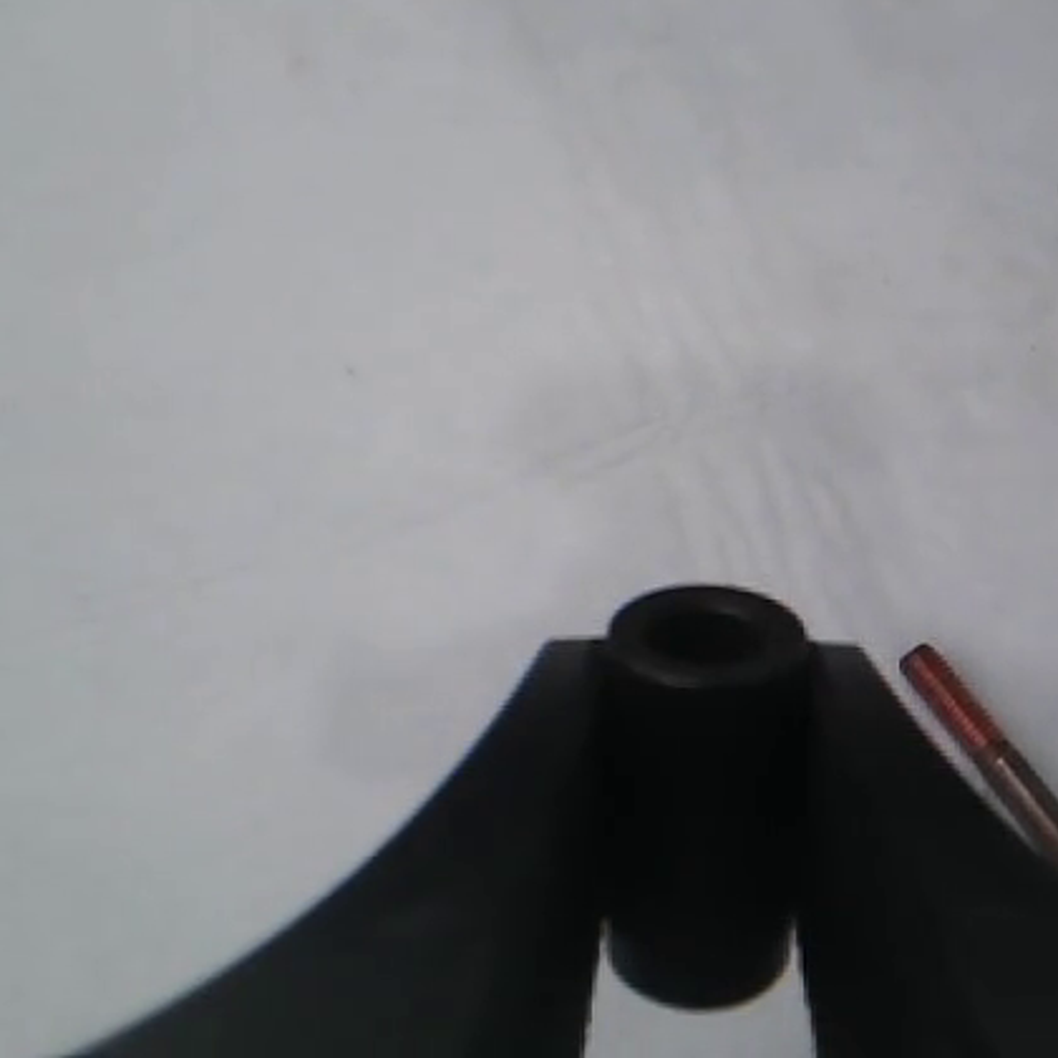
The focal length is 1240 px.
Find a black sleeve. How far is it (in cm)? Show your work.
Pixel: (701, 832)
Edges: (698, 1009), (714, 586)
Size in pixels = sqrt((714 - 698)^2 + (1009 - 586)^2) = 423 px
Physical size ≈ 3.8 cm
Depth = focal length * physical size / size in pixels = 1240 * 3.8 / 423 = 11.1 cm
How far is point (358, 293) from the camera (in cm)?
33.4
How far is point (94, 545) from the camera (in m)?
0.301
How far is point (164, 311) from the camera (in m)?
0.332
